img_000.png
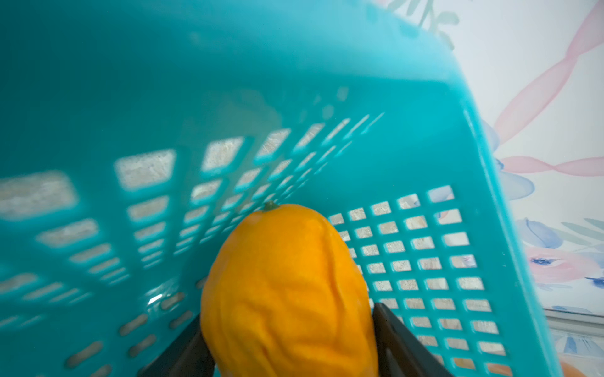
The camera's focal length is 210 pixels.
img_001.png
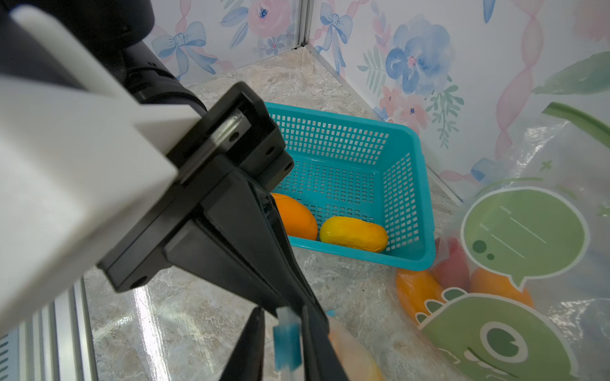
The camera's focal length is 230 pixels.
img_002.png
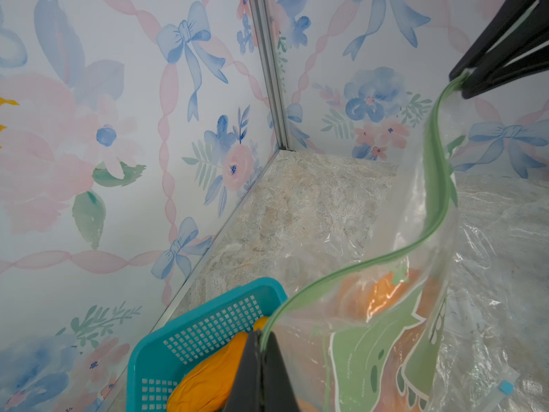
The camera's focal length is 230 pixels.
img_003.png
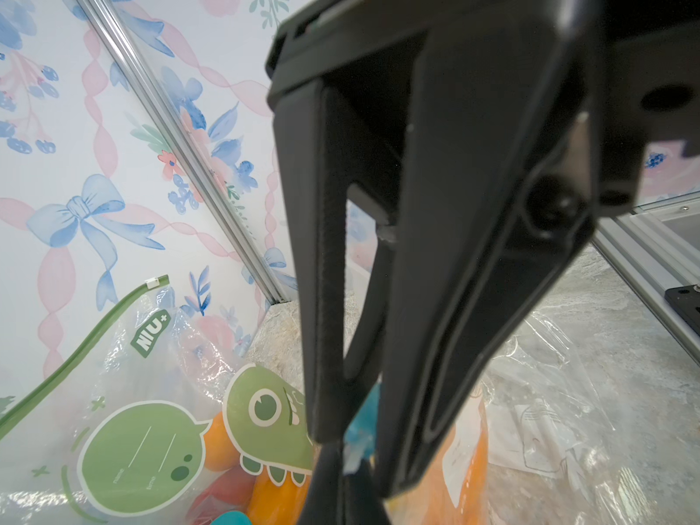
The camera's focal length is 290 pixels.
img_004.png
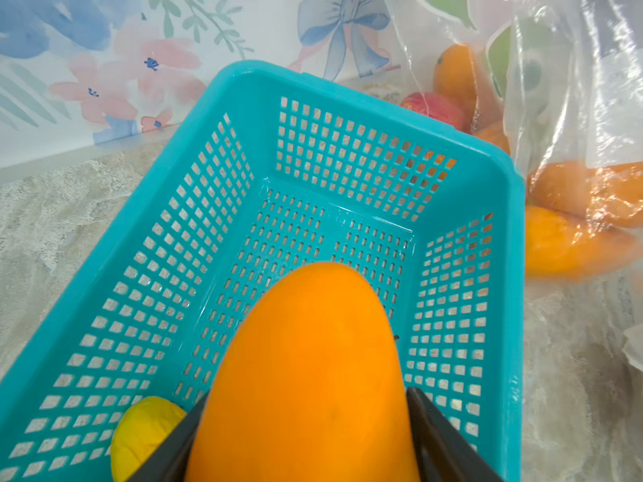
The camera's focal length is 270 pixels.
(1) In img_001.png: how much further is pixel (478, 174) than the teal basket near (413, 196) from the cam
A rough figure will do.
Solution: 82mm
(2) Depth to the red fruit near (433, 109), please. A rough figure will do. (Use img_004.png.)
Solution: 281mm
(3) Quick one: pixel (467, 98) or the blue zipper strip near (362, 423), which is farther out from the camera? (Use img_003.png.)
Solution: the blue zipper strip near (362, 423)
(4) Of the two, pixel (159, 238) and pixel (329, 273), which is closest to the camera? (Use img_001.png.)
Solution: pixel (159, 238)
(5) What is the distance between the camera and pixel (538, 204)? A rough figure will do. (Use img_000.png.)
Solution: 252mm
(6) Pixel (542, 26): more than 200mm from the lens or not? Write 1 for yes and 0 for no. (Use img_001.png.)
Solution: 1
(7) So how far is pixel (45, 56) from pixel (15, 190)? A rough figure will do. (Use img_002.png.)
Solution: 162mm
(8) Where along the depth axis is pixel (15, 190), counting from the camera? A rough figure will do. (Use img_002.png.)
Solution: 272mm
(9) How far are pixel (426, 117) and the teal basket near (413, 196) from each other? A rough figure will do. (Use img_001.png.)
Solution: 225mm
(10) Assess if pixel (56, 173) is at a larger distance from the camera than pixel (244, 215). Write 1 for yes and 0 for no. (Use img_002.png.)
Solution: 0
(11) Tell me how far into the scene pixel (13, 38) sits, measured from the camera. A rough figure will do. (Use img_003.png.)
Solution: 413mm
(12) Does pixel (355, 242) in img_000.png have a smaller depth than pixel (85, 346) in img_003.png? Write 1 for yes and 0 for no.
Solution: 1
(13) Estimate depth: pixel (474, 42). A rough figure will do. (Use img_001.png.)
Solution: 418mm
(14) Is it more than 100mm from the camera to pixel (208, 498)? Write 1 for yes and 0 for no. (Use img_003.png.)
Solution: 1
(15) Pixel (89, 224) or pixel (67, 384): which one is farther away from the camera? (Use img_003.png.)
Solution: pixel (89, 224)
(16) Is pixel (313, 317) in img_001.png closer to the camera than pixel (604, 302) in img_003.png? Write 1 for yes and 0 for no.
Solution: 1
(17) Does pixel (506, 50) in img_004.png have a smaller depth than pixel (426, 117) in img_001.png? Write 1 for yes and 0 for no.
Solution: 1
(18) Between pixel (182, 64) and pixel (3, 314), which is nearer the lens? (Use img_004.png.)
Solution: pixel (3, 314)
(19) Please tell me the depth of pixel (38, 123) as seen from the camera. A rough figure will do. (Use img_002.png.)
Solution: 280mm
